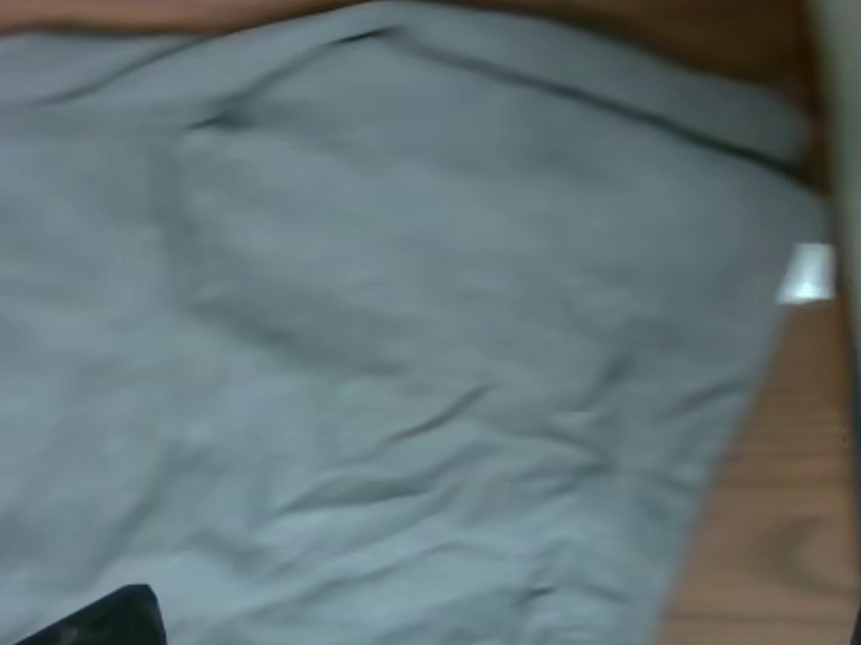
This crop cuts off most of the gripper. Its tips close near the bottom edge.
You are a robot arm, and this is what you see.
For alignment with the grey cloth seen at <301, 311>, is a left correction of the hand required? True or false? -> true
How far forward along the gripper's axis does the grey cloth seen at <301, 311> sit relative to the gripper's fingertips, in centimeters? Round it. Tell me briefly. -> 23 cm or so.
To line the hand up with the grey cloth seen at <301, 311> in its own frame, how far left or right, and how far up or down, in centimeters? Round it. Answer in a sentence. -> It's 9 cm to the left and 3 cm down.
